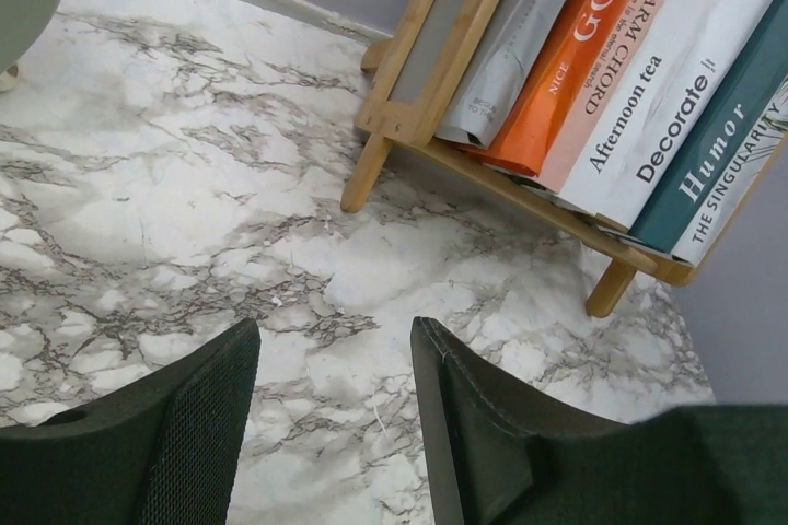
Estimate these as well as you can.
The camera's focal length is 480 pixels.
fingers to the white book at pixel (703, 27) forward along the tool axis (meters): 0.276
end effector tip to the teal book at pixel (780, 38) distance (meters): 0.428
the white book at pixel (703, 27) left or right of hand: right
